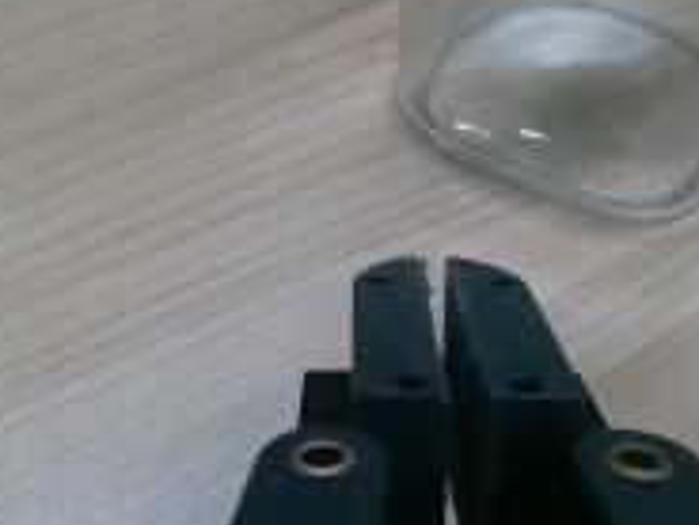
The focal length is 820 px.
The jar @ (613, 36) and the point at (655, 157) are 0.04 m apart.
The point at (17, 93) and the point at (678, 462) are 0.17 m apart.
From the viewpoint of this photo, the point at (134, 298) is 0.15 m away.
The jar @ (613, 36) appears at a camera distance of 0.20 m.
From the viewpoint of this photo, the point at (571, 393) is 0.07 m away.
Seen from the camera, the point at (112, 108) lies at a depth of 0.19 m.
